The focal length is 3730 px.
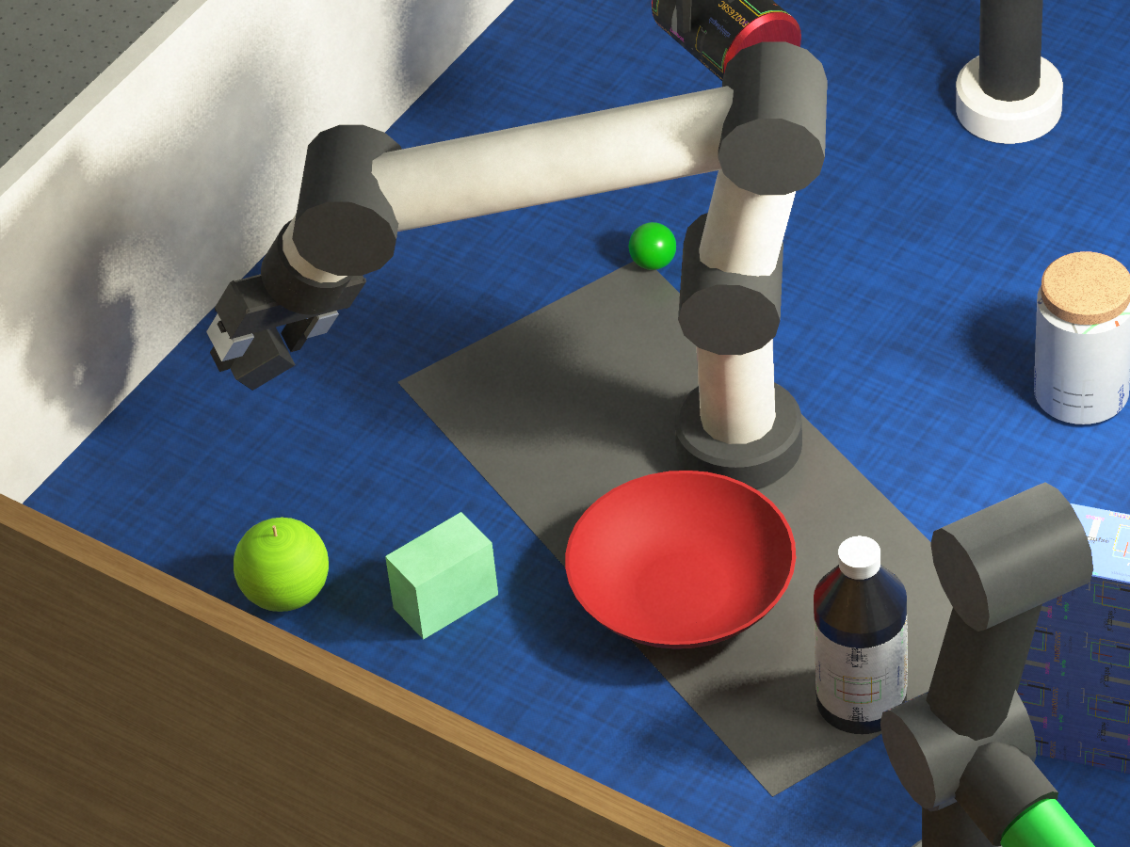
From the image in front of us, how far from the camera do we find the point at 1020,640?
232.2 cm

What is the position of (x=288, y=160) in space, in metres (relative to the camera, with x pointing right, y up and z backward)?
(-0.233, 0.222, -3.146)

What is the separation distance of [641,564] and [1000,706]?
587mm

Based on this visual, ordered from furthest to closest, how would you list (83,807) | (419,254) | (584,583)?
(419,254) → (584,583) → (83,807)

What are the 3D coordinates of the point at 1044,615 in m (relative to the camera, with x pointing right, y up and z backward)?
(0.339, -0.136, -2.633)

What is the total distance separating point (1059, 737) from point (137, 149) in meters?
0.857

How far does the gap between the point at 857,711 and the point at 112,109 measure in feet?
2.430

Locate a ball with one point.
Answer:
(652,246)

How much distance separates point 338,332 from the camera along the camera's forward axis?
3.100 metres

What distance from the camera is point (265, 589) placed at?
2.853 metres

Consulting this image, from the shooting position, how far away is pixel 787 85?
8.824 ft

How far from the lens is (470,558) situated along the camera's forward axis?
284.2 centimetres

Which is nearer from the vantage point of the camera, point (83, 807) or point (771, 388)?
point (83, 807)

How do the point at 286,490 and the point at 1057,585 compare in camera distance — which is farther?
the point at 286,490

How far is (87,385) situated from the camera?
3.009 meters

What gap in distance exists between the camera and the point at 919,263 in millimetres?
3110

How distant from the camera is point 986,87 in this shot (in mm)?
3190

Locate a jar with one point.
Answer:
(1083, 338)

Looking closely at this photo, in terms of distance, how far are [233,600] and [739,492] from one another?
40.3cm
